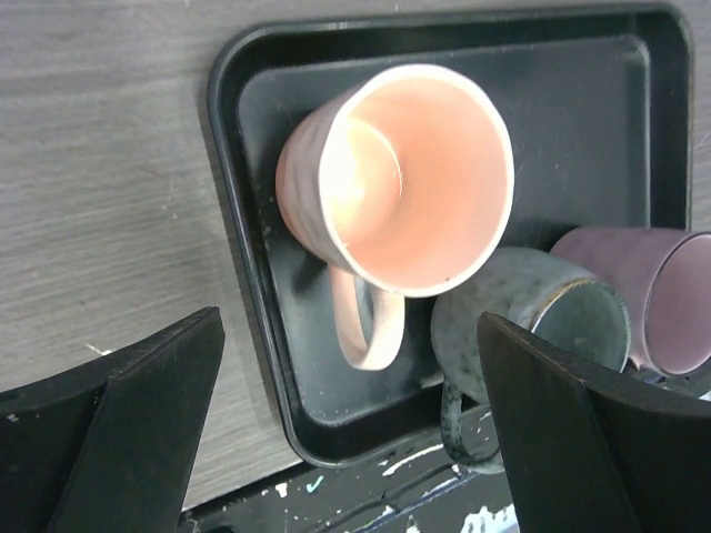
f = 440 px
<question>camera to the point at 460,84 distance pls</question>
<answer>Somewhere near 16.7cm.</answer>
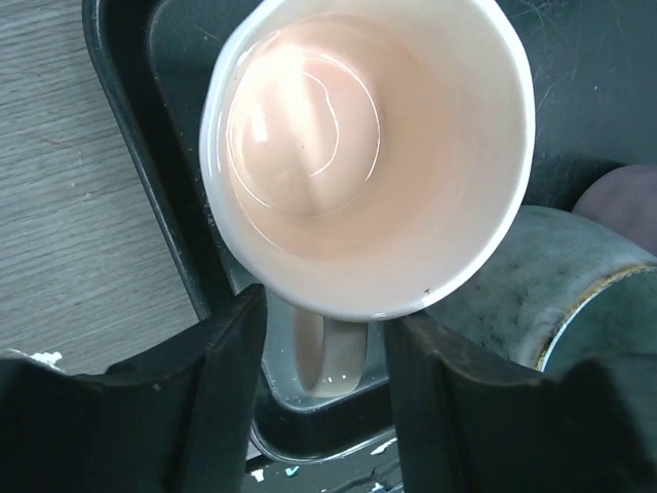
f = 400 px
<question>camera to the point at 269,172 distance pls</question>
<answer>Somewhere near 16.6cm.</answer>
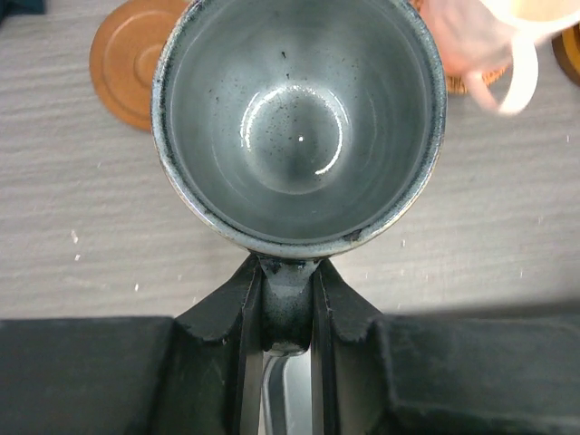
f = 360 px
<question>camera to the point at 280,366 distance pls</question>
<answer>Somewhere near 28.9cm.</answer>
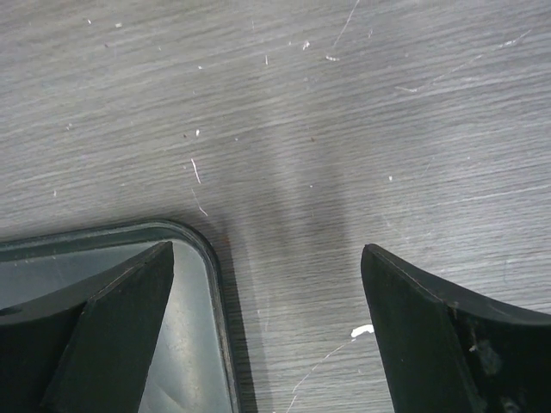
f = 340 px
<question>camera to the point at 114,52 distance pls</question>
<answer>Somewhere near 22.4cm.</answer>
